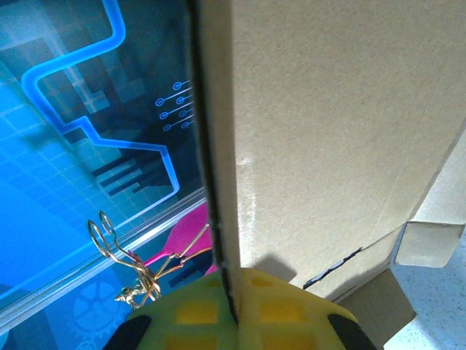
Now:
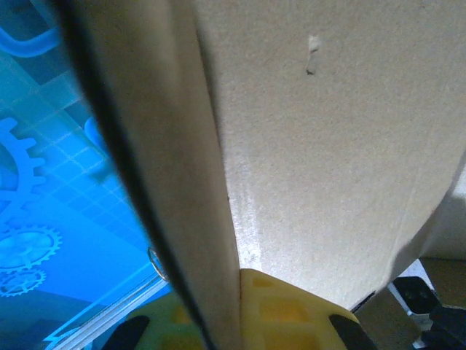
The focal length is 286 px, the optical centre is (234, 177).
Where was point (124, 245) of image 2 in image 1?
[58, 223]
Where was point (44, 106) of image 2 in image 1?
out of view
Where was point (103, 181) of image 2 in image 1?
[40, 148]
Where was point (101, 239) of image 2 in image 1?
[32, 214]
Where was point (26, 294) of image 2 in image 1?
out of view
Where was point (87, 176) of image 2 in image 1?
[21, 138]
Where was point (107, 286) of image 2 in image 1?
[34, 269]
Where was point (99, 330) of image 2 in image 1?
[19, 318]
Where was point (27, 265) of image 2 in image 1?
out of view
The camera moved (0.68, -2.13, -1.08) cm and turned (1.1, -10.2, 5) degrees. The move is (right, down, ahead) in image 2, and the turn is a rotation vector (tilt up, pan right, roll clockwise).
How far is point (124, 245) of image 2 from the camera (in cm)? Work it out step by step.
Same point in image 1: (58, 223)
Lens distortion: small
Corrected for the turn = (58, 223) rotated by (-1.1, 10.2, -5) degrees = (126, 236)
Disparity in y = 236 - 245 = -9 px, too small to triangulate
Depth ≈ 66.3 cm
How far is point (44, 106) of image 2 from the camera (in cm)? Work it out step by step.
Same point in image 1: out of view, so can't triangulate
Depth ≈ 35.8 cm
